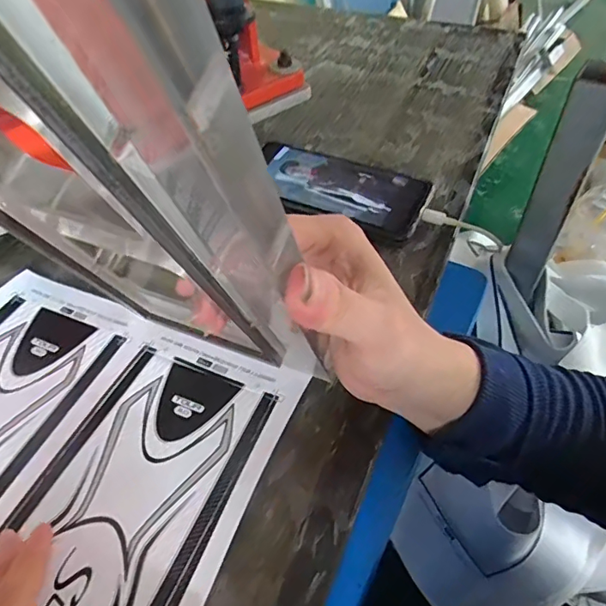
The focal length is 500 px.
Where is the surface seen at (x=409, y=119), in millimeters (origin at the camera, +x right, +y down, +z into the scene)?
(109, -189, 511)

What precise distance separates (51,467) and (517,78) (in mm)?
2751

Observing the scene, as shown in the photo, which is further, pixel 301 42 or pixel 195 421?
pixel 301 42

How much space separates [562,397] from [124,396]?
0.875 feet

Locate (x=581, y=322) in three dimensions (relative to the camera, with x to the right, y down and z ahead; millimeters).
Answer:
(257, 18, 457)

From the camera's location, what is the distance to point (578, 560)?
0.434m

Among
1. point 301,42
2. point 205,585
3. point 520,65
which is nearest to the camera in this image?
point 205,585

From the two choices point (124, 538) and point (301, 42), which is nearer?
point (124, 538)

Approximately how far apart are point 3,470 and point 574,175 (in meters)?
0.401

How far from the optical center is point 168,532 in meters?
0.256

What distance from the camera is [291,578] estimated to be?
0.240 meters

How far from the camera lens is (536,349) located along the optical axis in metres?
0.443

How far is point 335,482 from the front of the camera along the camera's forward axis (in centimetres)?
27.2

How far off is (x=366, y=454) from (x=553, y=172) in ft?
0.762

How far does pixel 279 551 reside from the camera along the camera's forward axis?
0.248 m

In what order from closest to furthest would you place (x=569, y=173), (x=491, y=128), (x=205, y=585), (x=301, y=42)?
(x=205, y=585), (x=569, y=173), (x=491, y=128), (x=301, y=42)

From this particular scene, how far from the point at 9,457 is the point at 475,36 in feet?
2.165

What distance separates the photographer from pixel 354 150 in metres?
0.480

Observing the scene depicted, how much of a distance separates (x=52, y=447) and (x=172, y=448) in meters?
0.072

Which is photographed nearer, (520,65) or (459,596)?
(459,596)

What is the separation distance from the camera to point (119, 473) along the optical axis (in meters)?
0.275

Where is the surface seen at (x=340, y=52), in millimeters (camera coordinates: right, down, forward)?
(46, -306, 607)

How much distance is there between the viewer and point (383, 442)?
0.930ft
